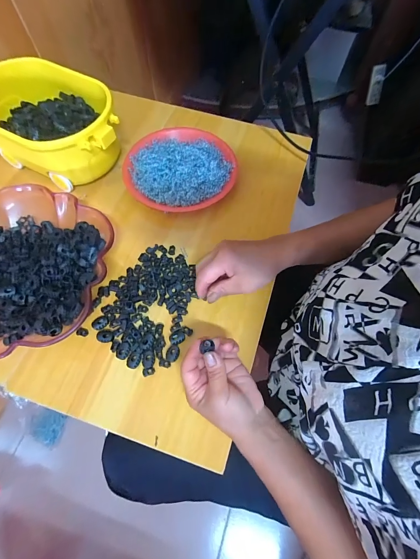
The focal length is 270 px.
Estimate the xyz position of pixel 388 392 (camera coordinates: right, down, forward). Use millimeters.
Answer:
(127, 80, 187)

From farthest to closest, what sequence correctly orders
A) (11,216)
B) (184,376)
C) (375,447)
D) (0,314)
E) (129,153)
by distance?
(129,153) → (11,216) → (0,314) → (184,376) → (375,447)

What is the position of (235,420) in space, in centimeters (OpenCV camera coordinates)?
(2.8, 15.8, 29.9)

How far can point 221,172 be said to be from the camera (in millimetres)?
472

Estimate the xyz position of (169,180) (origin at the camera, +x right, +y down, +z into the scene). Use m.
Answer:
(-0.069, -0.170, 0.474)

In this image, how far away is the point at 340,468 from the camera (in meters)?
0.211

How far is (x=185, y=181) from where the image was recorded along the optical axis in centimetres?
47.1

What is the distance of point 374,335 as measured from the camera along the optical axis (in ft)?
0.689

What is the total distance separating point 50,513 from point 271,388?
0.738 metres

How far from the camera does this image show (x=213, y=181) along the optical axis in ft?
1.537

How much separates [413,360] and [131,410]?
30.9 cm

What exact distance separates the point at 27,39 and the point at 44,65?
202 millimetres

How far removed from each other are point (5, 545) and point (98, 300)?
0.740m

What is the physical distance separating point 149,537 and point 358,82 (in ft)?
6.322

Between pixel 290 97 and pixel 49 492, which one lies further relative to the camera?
pixel 290 97

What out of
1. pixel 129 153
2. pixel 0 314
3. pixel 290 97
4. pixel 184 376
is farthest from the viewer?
pixel 290 97

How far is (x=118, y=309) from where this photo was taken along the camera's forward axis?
396 mm

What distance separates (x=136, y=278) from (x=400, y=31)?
1668 mm

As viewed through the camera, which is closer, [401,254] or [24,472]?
[401,254]

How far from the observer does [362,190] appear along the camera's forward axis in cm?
107.7

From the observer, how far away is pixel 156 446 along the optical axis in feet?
1.064

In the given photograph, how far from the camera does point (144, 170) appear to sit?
0.479 m

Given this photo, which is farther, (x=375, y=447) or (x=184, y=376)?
(x=184, y=376)
